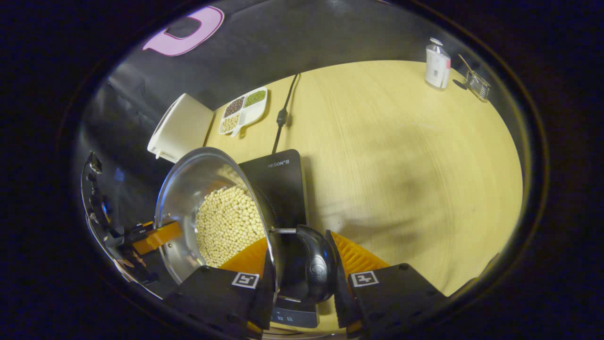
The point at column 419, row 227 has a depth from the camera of 16 cm.
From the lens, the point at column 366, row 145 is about 23 cm away.
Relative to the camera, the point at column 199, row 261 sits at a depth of 19 cm.
